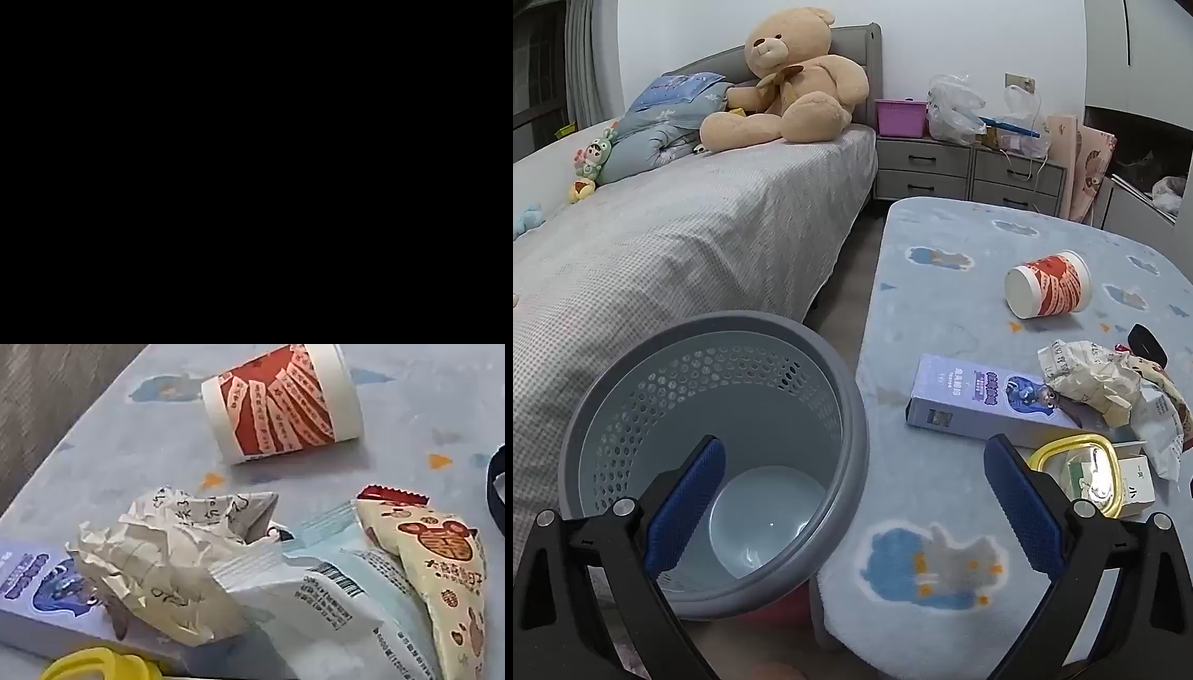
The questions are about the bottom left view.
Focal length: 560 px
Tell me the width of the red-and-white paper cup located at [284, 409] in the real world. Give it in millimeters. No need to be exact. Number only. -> 80
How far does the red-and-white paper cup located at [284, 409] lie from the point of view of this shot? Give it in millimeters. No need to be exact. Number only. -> 289
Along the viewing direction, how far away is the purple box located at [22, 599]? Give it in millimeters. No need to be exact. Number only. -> 223
